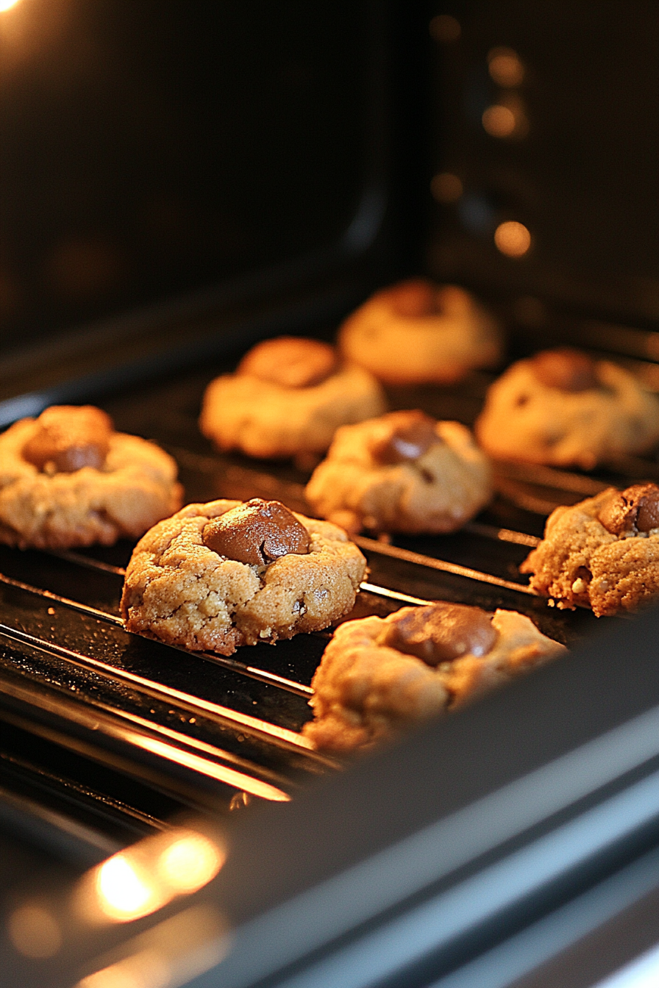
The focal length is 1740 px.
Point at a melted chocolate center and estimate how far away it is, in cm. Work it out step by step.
Position in the image: (440, 632)
Edge pixels: (383, 632), (498, 632)
Apparent size = 498 - 383 = 115 px
Real size ≈ 3.1 cm
Depth = focal length * real size / apparent size = 1740 * 3.1 / 115 = 46.9 cm
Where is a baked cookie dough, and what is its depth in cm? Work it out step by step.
Position in the image: (416, 670)
Edge pixels: (311, 706), (535, 626)
Apparent size = sqrt((535 - 311)^2 + (706 - 626)^2) = 238 px
Real size ≈ 6.2 cm
Depth = focal length * real size / apparent size = 1740 * 6.2 / 238 = 45.3 cm
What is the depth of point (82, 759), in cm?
46.9
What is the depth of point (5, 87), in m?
0.607
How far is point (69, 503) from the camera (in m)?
0.584
